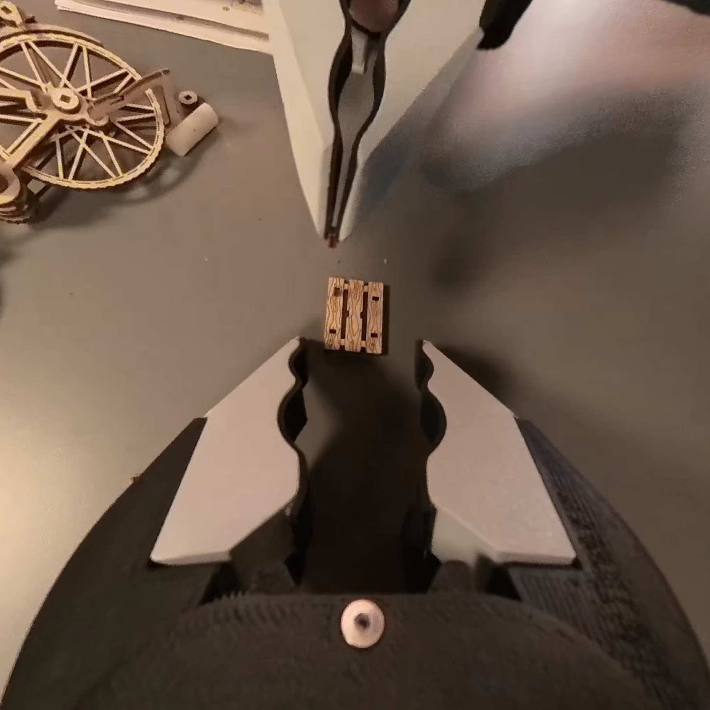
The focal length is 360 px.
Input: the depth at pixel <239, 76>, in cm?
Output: 20.7 centimeters.
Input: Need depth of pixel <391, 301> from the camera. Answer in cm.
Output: 16.8 centimeters.
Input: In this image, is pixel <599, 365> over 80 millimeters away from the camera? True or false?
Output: True.
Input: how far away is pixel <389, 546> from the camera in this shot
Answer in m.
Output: 0.130 meters.
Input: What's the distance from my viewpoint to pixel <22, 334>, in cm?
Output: 14.5 centimeters.
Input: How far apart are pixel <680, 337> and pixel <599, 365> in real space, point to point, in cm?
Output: 5.1 centimeters.
